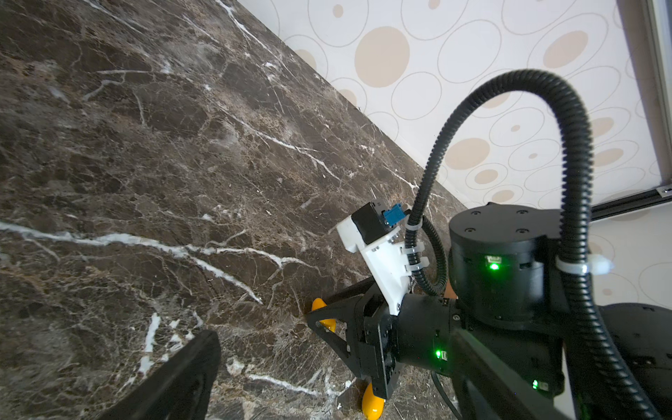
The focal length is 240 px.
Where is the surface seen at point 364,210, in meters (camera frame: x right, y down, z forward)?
(0.028, 0.000, 0.213)

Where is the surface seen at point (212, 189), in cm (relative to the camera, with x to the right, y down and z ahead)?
(-13.2, -2.0, 25.7)

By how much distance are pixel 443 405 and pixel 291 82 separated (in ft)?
1.826

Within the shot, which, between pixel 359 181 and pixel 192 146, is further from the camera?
pixel 359 181

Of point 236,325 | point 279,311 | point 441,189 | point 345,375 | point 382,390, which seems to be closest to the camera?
point 382,390

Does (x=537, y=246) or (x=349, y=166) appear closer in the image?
(x=537, y=246)

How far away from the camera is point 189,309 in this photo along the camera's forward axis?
20.7 cm

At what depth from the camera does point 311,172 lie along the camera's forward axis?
0.363m

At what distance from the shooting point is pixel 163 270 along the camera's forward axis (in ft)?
0.672

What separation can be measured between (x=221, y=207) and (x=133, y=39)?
7.87 inches

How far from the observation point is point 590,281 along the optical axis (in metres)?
0.121

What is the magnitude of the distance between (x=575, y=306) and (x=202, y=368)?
0.178 meters

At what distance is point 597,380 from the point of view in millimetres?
129

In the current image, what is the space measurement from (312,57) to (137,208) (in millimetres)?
405

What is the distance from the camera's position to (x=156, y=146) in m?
0.236

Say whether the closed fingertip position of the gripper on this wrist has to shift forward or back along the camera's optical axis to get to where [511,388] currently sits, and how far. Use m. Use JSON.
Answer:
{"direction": "back", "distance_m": 0.030}

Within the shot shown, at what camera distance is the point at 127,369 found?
0.561ft

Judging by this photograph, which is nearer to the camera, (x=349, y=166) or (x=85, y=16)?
(x=85, y=16)

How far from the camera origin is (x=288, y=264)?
0.932ft

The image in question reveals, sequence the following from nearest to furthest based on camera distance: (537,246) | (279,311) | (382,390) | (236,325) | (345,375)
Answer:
(537,246)
(382,390)
(236,325)
(279,311)
(345,375)

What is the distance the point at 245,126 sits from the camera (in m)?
0.314

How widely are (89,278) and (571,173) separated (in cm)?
30.6

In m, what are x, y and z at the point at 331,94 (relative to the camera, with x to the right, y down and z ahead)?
(-0.004, -0.219, 0.478)

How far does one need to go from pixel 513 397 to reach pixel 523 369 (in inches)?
5.25

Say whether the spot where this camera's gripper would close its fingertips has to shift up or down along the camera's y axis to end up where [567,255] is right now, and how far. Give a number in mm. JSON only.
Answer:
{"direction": "up", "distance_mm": 29}

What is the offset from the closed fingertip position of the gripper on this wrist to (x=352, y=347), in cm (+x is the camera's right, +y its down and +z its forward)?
(1.8, 6.3, 11.3)

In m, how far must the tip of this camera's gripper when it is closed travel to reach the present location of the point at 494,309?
0.118
